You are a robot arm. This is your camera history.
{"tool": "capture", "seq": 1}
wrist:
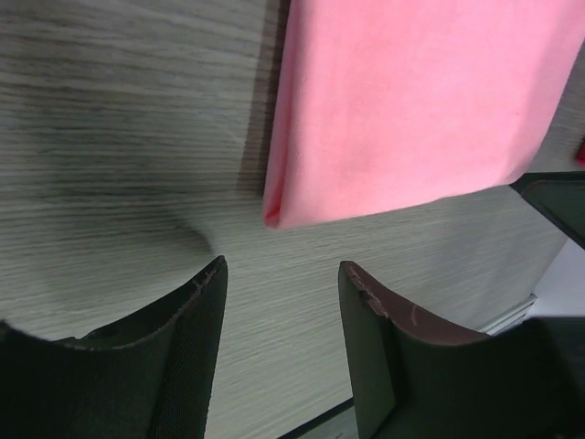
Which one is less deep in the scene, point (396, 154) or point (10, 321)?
Closer: point (10, 321)
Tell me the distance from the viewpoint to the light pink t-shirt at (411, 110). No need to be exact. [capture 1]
I'd estimate 0.16 m.
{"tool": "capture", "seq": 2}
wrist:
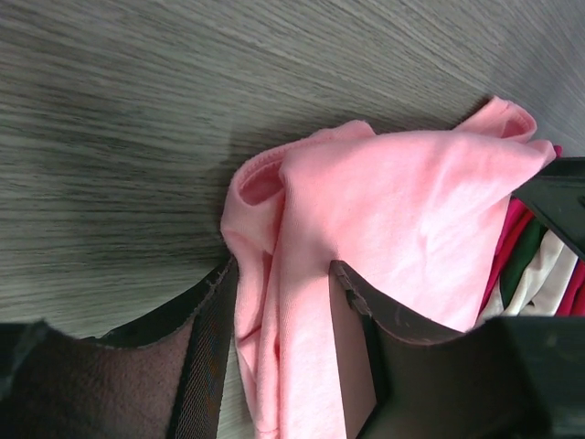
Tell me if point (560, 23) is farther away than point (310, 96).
yes
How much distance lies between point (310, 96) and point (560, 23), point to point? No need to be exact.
~0.23 m
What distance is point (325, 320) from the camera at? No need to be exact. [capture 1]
Depth: 0.24 m.
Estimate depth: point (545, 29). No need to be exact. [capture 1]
About 0.19 m from the camera.
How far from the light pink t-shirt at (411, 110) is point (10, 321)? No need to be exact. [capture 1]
0.17 m
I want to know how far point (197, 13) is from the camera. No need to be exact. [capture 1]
Its depth is about 0.10 m.
